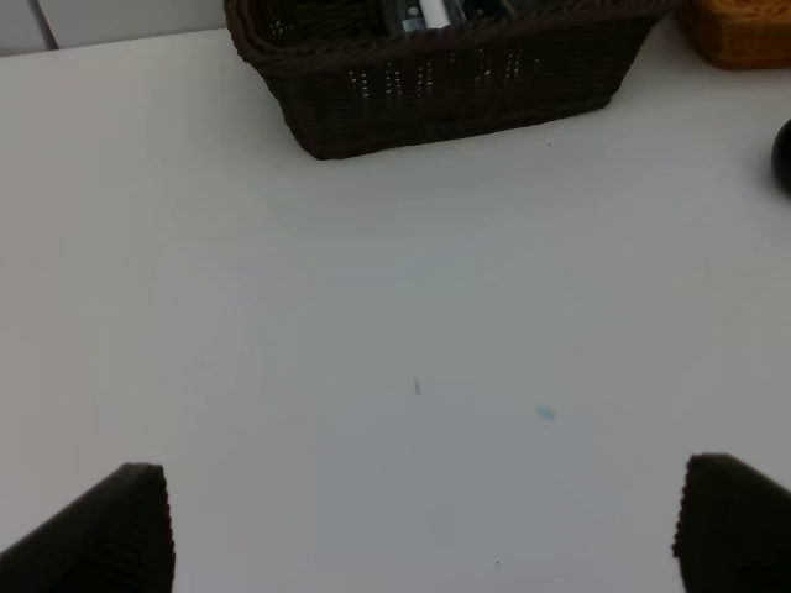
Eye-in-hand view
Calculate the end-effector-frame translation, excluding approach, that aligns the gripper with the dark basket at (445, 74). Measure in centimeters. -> right by 2.7 cm / up by 2.0 cm
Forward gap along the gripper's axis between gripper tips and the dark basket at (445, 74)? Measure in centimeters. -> around 40.6 cm
